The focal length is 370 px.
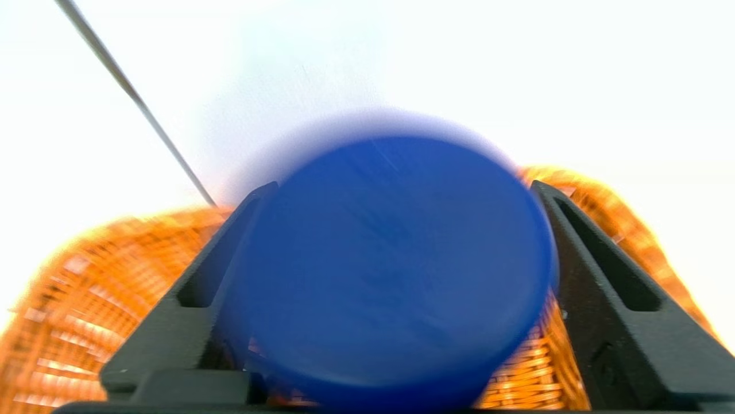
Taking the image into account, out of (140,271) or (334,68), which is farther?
(334,68)

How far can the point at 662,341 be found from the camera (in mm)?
69

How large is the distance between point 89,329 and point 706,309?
0.365 metres

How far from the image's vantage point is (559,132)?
311 mm

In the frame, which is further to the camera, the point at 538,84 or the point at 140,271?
the point at 538,84

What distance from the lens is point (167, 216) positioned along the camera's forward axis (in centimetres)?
21.0

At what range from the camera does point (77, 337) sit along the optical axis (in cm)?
19.2

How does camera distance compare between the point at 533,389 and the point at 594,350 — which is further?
the point at 533,389

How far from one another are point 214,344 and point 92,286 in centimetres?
17.9

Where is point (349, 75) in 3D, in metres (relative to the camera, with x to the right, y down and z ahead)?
(-0.015, -0.097, 0.269)

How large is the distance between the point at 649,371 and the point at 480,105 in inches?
9.97

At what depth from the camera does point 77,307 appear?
0.196 meters

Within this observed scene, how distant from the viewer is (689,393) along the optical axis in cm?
6.1

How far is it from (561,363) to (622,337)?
164 millimetres

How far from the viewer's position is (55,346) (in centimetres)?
18.3

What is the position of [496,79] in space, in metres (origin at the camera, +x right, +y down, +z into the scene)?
(0.094, -0.097, 0.276)

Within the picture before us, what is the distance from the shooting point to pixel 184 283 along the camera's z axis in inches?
3.30

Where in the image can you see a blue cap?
[390,269]
